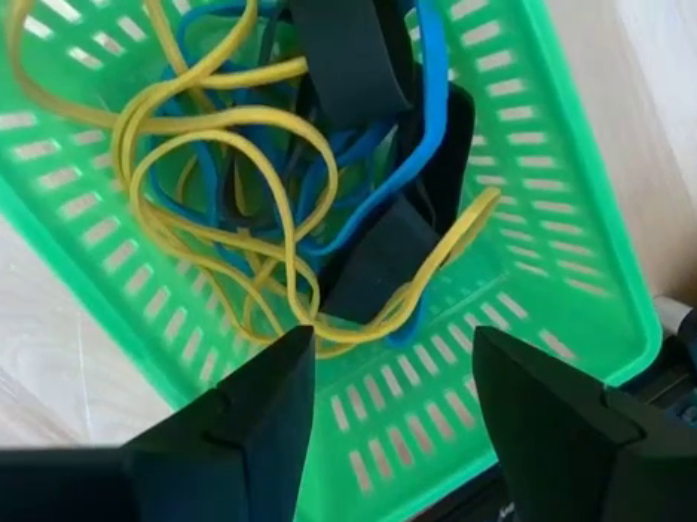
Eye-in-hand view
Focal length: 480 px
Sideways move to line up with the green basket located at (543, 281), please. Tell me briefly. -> Around 51mm to the right.
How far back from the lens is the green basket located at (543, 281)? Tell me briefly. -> Roughly 158mm.
